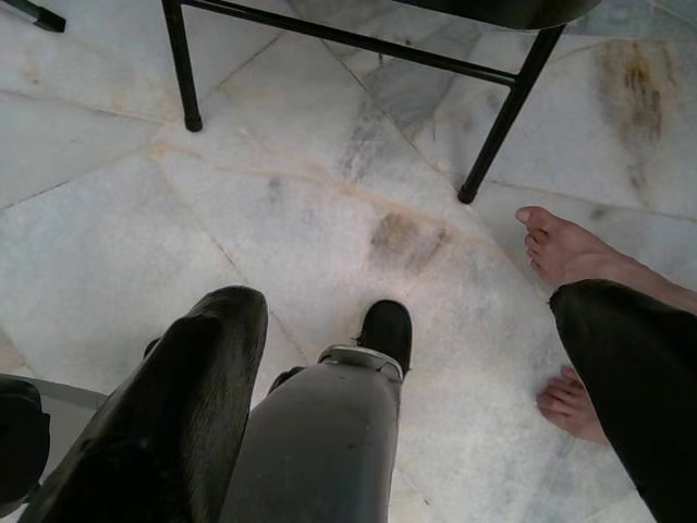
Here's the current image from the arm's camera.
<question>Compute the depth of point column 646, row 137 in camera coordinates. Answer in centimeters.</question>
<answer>66.1 centimeters</answer>
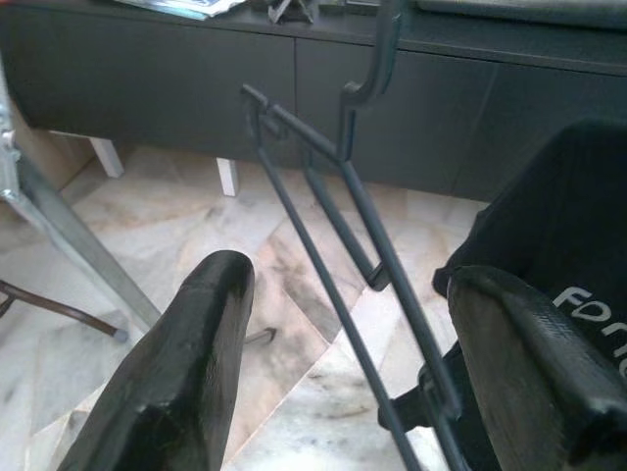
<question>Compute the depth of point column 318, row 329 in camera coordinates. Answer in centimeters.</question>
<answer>93.4 centimeters</answer>
